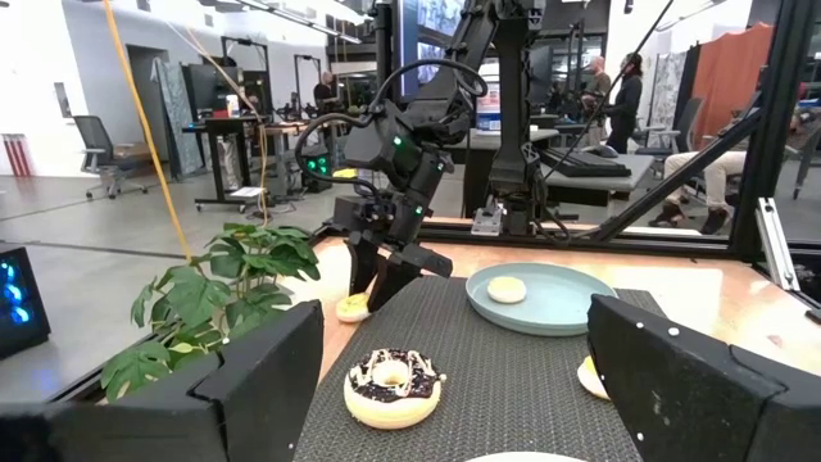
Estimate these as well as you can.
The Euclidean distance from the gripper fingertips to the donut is 16 inches.
